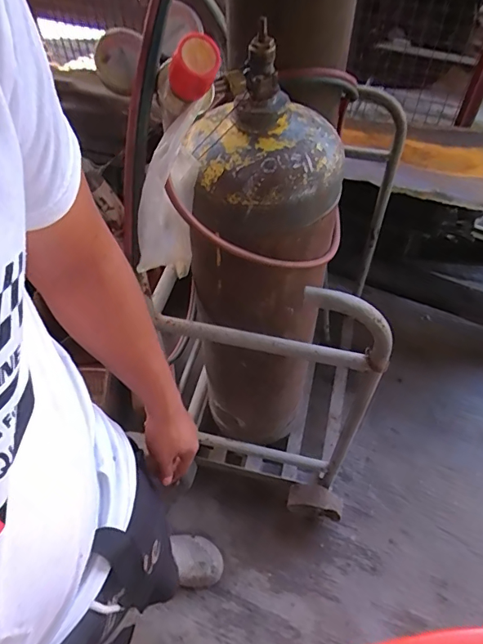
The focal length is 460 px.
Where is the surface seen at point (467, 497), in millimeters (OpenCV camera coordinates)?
(609, 472, 1249)

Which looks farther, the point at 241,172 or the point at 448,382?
the point at 448,382

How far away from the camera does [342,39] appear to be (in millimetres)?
693

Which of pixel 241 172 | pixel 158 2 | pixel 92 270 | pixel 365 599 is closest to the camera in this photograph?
pixel 92 270

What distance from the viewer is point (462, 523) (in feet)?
3.970

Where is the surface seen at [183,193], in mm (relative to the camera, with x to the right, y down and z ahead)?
(-79, -175, 625)

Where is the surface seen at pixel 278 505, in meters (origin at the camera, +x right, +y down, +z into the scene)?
(0.098, 0.491, 1.240)

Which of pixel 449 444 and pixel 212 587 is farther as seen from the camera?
pixel 449 444

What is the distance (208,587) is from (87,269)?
1024mm

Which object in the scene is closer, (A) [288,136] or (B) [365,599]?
(A) [288,136]

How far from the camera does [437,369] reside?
1.457 meters

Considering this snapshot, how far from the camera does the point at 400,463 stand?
1.301 metres

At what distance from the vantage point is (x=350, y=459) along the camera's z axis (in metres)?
1.304

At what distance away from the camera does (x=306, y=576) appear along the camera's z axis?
1146mm

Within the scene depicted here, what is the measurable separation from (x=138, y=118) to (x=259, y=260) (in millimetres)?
251

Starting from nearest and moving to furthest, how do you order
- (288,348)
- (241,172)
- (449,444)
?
(241,172) → (288,348) → (449,444)

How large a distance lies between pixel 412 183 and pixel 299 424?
2.311 feet

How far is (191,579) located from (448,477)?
28.98 inches

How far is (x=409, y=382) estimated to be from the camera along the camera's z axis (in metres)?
1.453

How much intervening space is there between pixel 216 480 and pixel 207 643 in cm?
36.9

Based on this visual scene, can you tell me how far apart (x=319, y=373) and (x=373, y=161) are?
64.6 cm

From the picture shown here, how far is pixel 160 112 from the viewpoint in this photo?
21.72 inches

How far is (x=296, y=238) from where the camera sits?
67.4cm
